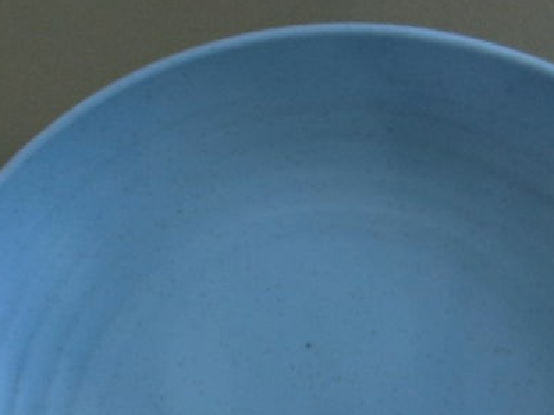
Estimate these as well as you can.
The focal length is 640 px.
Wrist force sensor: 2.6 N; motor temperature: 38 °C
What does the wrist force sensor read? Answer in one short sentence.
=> The wrist force sensor reads 2.6 N.
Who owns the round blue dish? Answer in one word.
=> Unknown
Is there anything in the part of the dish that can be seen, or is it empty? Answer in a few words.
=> The visible part is empty.
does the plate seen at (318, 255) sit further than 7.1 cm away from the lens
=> yep
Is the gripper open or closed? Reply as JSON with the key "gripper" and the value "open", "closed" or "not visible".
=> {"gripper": "not visible"}
